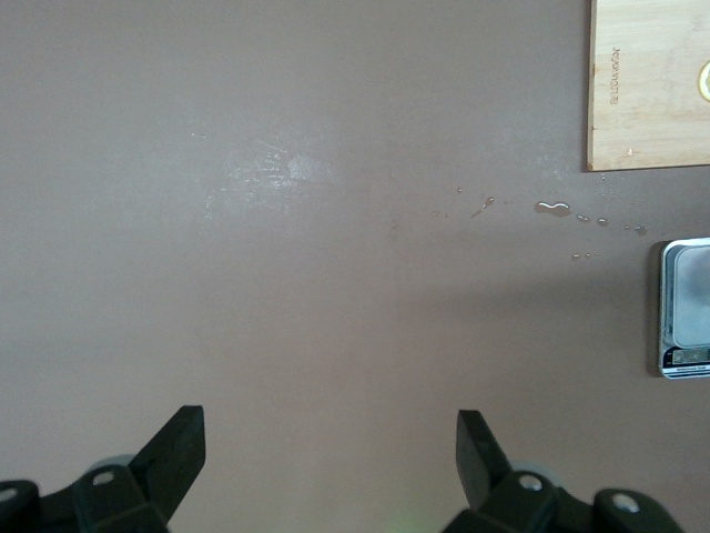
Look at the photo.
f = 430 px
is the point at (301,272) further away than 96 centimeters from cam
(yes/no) No
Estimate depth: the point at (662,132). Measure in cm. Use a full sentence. The camera's distance to the point at (662,132) comes out to 56.9 centimeters.
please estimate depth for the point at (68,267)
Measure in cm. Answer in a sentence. Seen from the camera, the point at (68,267) lies at a depth of 61.5 centimeters.
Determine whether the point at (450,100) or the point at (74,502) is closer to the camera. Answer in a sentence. Comparing the point at (450,100) with the point at (74,502), the nearer to the camera is the point at (74,502).
